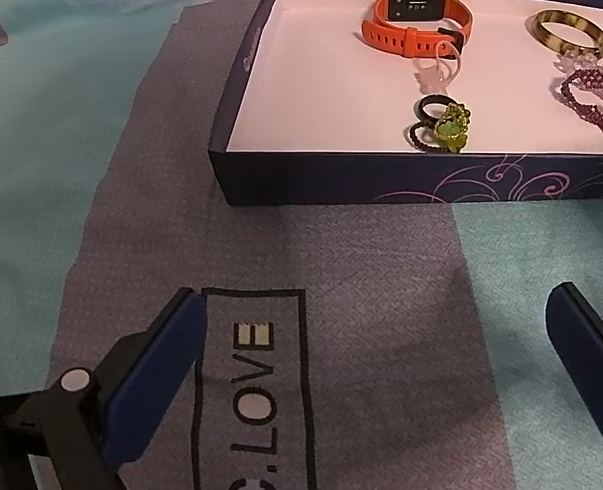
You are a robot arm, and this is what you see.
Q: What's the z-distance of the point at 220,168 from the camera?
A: 6.5in
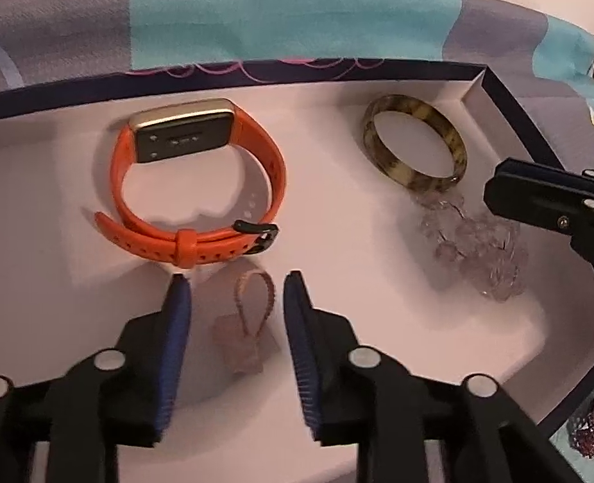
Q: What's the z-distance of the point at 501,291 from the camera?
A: 6.7in
